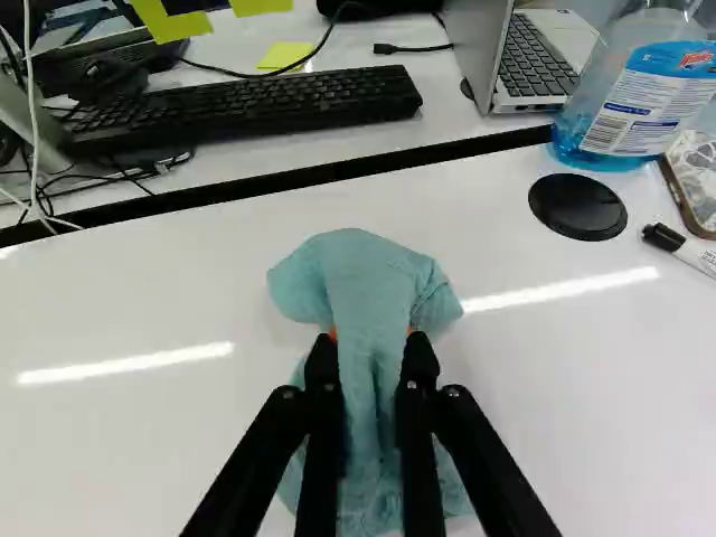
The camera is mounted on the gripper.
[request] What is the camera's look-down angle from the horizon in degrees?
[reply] 58 degrees.
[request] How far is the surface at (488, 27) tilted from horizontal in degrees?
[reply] 86 degrees.
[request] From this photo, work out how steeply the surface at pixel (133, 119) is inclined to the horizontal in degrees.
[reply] 3 degrees.
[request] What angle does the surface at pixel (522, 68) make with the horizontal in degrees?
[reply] 1 degree.
